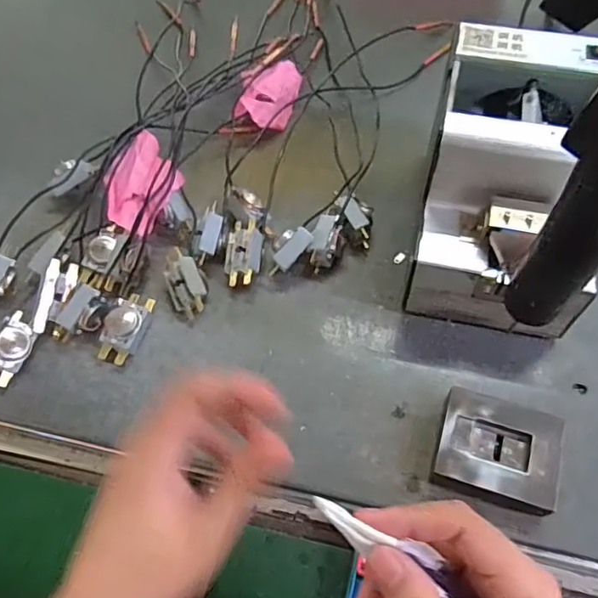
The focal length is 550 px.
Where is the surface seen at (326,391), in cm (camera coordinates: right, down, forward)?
(2.2, 7.1, 42.9)

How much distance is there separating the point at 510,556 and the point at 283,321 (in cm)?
26.6

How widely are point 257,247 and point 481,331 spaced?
0.197 metres

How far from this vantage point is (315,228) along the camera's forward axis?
467 mm

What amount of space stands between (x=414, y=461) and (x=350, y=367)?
0.085m

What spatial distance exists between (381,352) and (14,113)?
0.556m

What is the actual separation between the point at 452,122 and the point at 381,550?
266 millimetres

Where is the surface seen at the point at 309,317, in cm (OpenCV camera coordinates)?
(0.9, 1.5, 46.1)

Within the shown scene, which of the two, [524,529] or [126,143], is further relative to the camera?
[126,143]

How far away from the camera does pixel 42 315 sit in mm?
446

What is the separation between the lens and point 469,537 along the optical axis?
0.232 metres

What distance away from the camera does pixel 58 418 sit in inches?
16.76

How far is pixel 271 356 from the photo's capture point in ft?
1.459

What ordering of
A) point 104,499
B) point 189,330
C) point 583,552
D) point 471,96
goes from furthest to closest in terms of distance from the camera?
point 189,330 → point 471,96 → point 583,552 → point 104,499

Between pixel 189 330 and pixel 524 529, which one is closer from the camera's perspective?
pixel 524 529

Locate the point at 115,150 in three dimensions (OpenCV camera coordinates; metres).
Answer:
(-0.163, -0.132, 0.495)

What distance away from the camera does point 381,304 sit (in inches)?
18.29

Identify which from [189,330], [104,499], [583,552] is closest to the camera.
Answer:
[104,499]

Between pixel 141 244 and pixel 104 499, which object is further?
pixel 141 244

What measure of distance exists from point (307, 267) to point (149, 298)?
13.6 cm

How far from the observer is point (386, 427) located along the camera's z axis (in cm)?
41.4

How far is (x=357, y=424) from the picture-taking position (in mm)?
417

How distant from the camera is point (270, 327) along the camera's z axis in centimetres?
45.7
